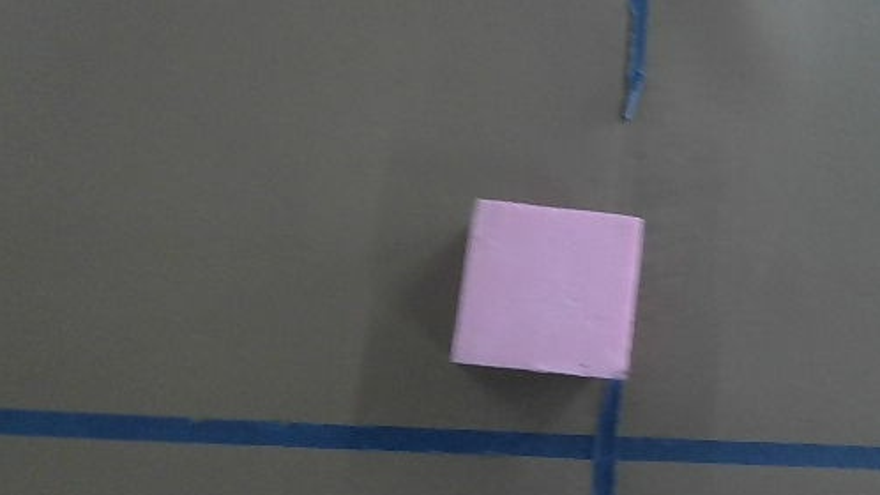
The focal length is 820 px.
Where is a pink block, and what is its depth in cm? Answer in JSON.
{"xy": [552, 274], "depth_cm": 29.4}
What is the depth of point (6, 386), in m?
0.313
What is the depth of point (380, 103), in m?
0.356
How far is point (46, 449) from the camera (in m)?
0.311
